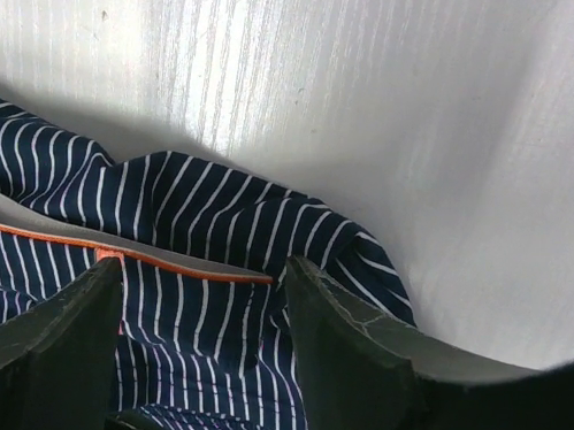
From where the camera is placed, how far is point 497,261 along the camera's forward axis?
5.94 inches

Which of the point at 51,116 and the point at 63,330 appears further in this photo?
the point at 51,116

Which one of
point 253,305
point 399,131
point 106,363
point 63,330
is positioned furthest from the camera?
point 253,305

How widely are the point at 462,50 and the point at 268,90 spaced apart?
5.1cm

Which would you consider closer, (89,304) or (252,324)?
(89,304)

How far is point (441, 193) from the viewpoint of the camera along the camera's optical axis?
147mm

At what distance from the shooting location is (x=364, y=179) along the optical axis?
15.0 centimetres

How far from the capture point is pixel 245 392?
185 millimetres

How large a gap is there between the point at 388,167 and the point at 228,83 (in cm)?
5.2

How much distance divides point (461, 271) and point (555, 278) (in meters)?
0.023

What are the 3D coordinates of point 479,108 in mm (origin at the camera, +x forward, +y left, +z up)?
(135, -48, 27)

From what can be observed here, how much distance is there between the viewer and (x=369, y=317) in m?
0.098

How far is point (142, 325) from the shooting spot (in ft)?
0.560

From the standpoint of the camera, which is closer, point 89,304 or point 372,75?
point 89,304

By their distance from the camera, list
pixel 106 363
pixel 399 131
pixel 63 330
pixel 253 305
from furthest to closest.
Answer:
pixel 253 305
pixel 399 131
pixel 106 363
pixel 63 330

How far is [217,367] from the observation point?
177 mm

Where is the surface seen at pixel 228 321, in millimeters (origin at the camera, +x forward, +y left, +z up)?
(166, 20, -36)

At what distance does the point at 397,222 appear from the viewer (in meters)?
0.153

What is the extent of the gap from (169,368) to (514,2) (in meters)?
0.161

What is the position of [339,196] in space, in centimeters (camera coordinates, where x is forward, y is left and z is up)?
(15.4, -1.5, 0.6)

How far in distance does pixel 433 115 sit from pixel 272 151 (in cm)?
4.6

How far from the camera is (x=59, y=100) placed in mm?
164

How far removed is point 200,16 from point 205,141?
0.124ft
